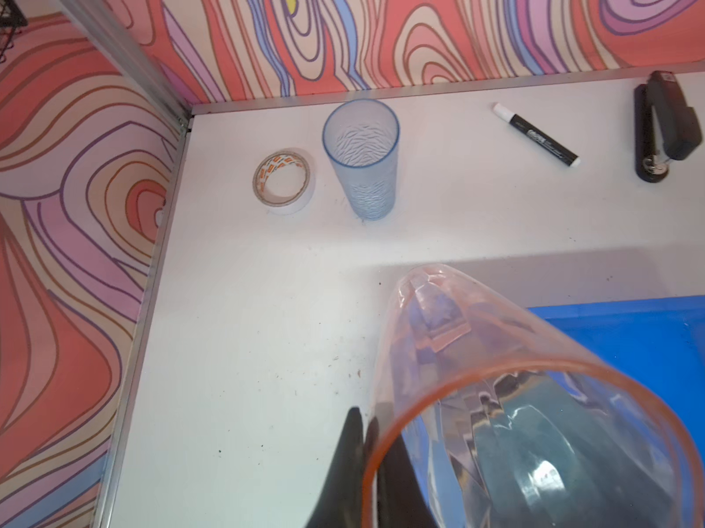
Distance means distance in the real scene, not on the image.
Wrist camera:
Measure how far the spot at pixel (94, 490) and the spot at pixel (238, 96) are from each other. around 615 mm
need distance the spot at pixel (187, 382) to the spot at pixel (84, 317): around 166 mm
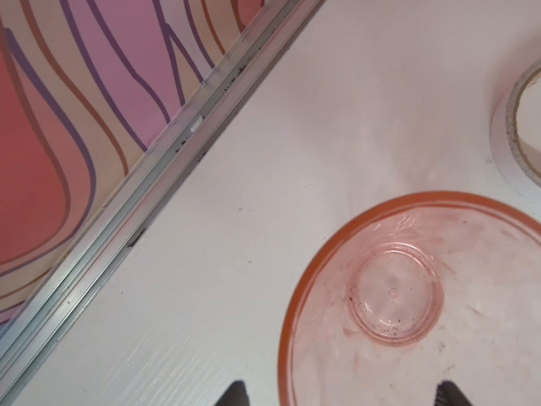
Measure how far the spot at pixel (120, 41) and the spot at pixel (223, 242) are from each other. around 136 mm
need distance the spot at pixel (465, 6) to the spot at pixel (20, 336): around 409 mm
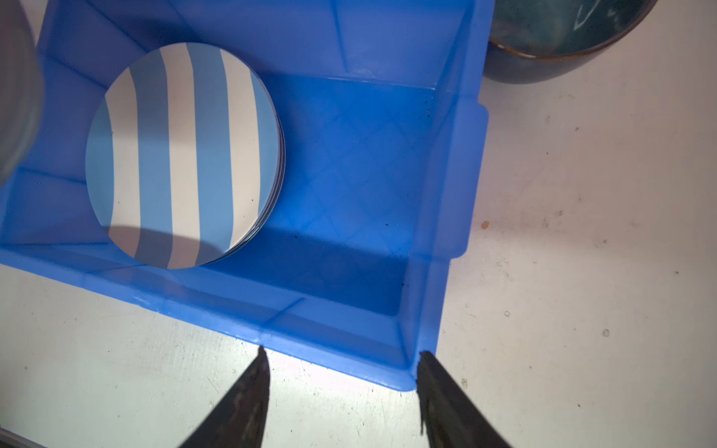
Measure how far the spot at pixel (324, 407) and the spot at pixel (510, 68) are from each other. around 324 mm
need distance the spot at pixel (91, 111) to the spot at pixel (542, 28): around 453 mm
